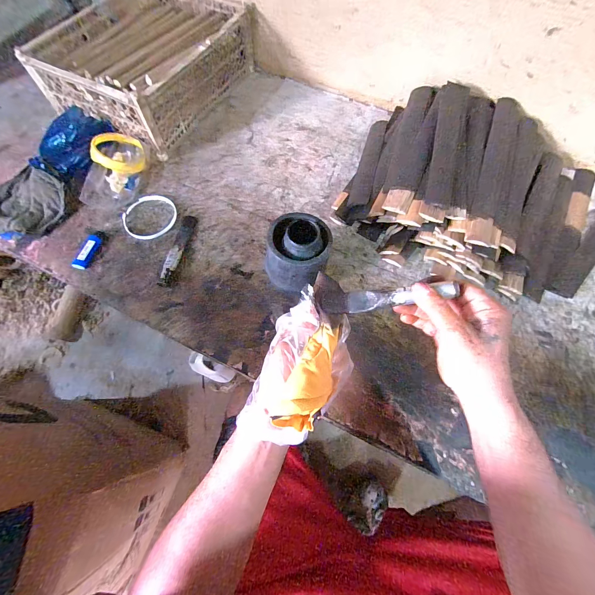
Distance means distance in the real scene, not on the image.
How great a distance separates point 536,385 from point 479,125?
0.500 meters

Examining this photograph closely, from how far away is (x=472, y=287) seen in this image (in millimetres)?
291

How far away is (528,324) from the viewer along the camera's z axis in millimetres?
512

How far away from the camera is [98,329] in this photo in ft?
3.389

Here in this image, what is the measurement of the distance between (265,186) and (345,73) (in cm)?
38.4

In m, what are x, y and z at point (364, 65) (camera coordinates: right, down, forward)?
(0.161, -0.557, 0.683)

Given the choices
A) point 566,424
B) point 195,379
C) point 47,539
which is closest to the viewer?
point 47,539

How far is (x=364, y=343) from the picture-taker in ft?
1.578

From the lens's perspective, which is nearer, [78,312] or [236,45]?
[236,45]

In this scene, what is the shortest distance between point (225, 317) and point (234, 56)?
0.672 m

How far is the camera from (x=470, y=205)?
51.1 centimetres

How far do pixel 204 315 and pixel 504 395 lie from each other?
42.4cm

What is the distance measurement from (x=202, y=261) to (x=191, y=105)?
389 mm

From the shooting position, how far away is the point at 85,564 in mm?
458

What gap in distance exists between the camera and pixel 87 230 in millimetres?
549

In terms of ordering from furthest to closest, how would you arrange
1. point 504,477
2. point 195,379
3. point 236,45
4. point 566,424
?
point 195,379, point 236,45, point 566,424, point 504,477

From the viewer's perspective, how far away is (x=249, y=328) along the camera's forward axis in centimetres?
48.9

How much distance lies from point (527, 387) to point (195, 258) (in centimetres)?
61.3

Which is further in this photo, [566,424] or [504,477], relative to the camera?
[566,424]

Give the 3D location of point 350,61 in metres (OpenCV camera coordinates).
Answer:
(0.128, -0.568, 0.686)

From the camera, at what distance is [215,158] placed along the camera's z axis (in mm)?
642

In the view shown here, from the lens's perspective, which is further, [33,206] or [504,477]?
[33,206]

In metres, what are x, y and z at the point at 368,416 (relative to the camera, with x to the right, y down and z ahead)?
(0.109, 0.182, 0.436)
